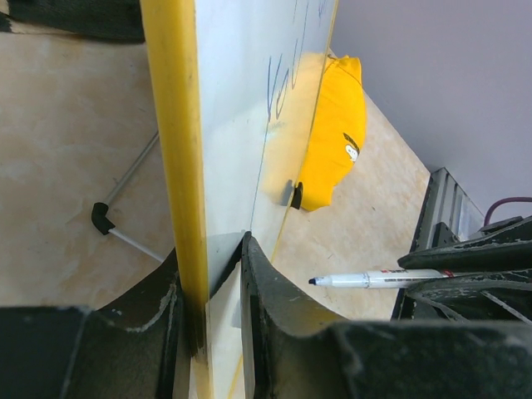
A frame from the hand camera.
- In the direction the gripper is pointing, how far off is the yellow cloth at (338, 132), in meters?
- About 0.295 m.
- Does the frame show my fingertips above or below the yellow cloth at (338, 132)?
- Below.
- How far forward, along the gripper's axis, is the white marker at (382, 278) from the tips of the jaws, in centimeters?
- About 1.2 cm.
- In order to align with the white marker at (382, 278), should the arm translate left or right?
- Right.
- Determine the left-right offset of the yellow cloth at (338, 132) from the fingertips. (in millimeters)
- Right: 162 mm.
